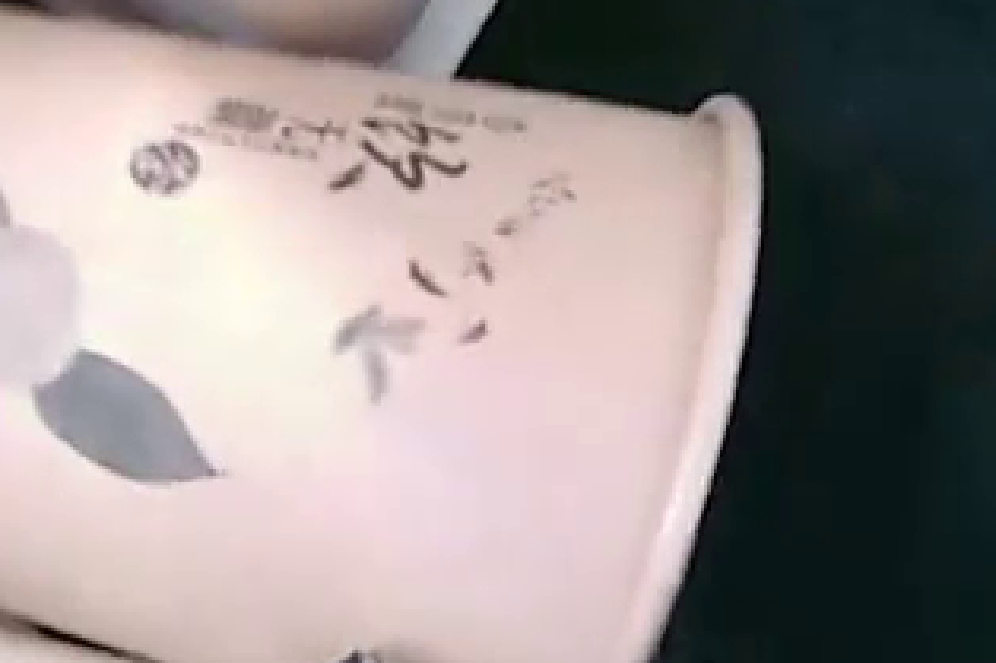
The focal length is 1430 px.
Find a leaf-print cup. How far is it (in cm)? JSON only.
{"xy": [214, 379], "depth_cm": 13.0}
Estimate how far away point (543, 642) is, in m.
0.133
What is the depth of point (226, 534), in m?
0.135
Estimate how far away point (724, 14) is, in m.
0.187
